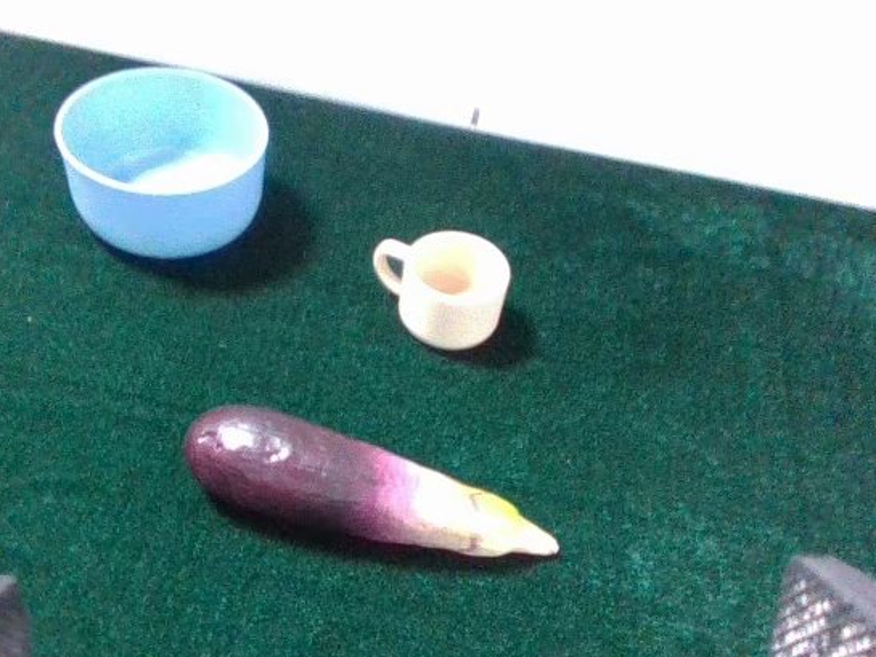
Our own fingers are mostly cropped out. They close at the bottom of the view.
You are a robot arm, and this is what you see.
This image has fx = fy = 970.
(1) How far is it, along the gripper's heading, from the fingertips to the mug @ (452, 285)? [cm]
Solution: 42.0
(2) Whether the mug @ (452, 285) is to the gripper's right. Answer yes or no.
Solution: yes
